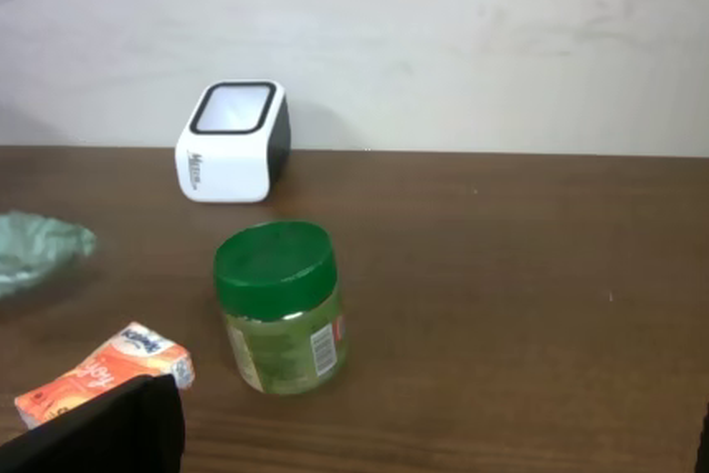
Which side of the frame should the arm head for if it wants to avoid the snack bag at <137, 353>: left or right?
Right
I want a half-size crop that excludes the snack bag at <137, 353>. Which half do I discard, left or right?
Left
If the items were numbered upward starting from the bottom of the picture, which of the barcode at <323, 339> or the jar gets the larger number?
The jar
